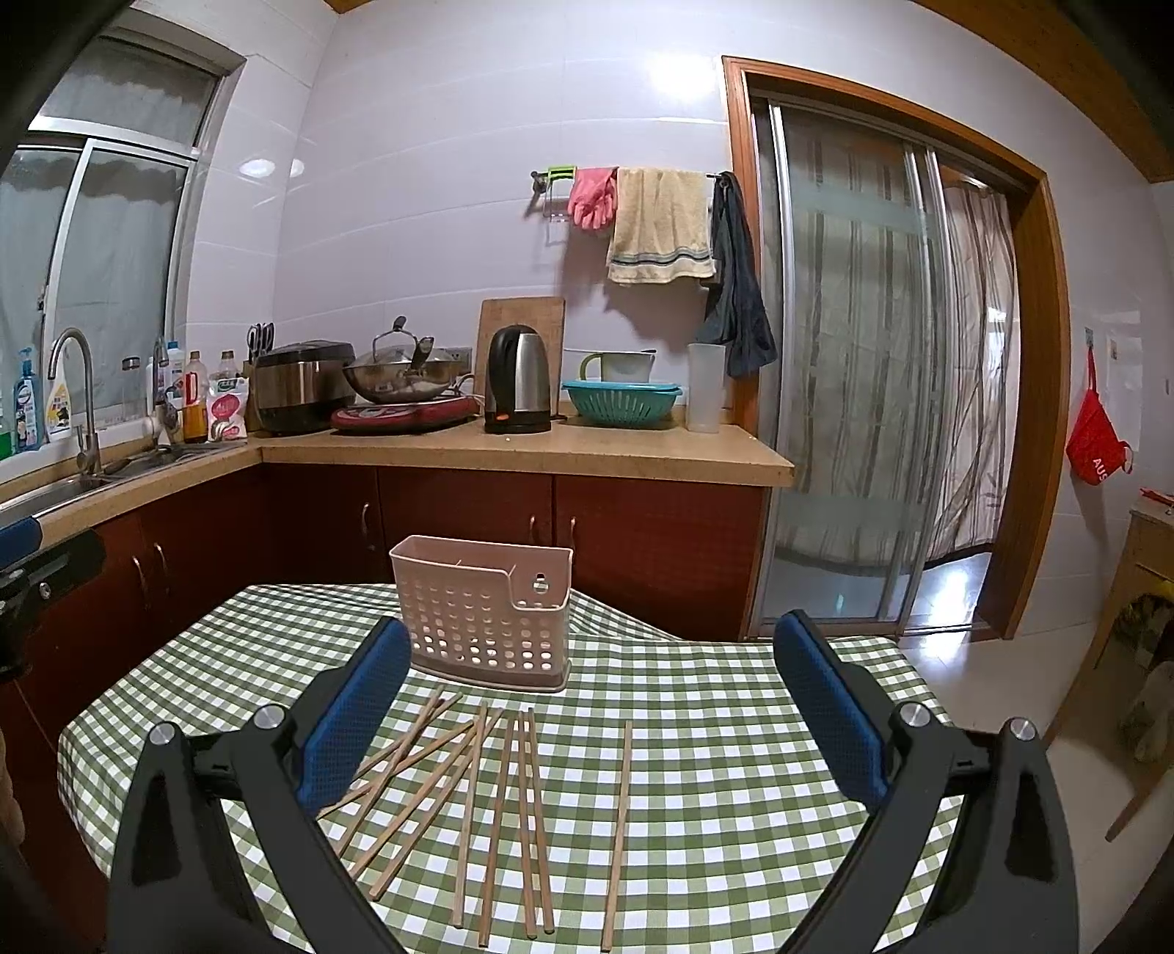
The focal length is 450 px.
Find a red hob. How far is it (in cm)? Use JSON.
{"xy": [430, 415], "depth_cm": 95.1}
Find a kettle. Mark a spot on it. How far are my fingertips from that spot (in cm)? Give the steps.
Where the fingertips would meet: at (592, 619), depth ≈ 12.9 cm
Kettle: at (515, 369), depth ≈ 89.6 cm
Ahead = object depth - fingertip depth = 89.6 - 12.9 = 76.7 cm
Right of the fingertips ≈ -15.3 cm
Down from the fingertips ≈ -29.6 cm
Total distance = √(ahead² + right² + down²) = √(76.7² + (-15.3)² + (-29.6)²) = 83.6 cm
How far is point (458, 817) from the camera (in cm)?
28.1
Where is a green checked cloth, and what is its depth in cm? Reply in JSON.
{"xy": [739, 823], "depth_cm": 27.7}
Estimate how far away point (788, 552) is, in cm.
160.3
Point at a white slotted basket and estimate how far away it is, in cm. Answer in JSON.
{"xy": [483, 610], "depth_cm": 42.5}
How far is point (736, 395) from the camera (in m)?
1.200
